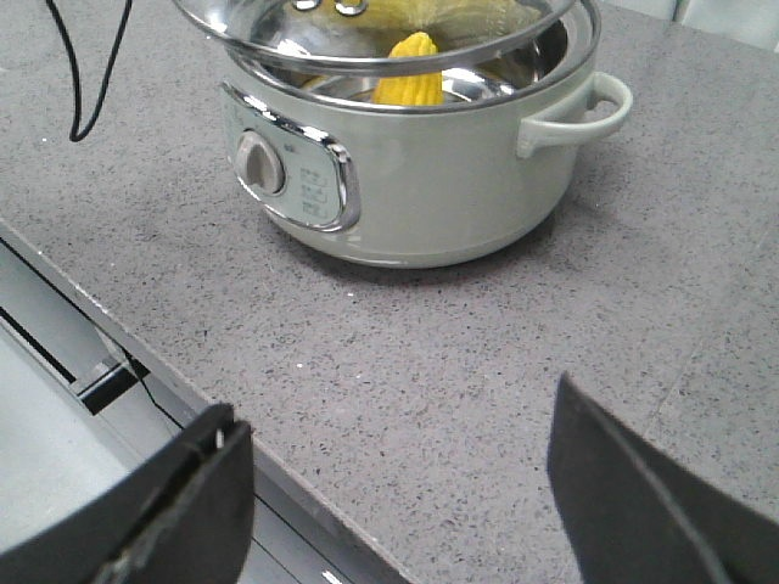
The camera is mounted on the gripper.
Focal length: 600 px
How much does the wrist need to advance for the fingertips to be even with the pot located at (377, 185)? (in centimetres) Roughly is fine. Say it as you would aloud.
twenty-three centimetres
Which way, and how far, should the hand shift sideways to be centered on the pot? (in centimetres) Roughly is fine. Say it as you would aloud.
left: one centimetre
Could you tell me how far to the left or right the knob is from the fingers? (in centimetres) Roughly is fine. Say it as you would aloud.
left: eight centimetres
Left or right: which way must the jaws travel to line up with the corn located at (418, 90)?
right
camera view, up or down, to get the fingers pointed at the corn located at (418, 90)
up
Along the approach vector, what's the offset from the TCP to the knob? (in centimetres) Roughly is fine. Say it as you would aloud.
twenty-six centimetres
